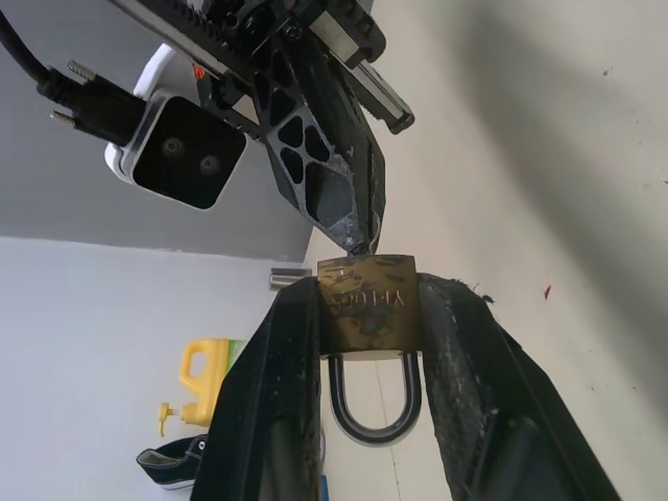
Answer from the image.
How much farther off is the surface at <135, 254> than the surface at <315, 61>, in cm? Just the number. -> 76.7
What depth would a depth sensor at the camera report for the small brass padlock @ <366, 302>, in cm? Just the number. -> 9.1
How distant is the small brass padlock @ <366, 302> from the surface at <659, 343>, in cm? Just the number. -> 9.3
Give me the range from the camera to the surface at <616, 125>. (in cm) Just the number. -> 13.8
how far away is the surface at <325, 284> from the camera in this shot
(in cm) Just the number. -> 9.5
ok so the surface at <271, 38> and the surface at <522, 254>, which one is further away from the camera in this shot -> surface at <522, 254>
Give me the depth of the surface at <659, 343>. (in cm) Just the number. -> 11.8
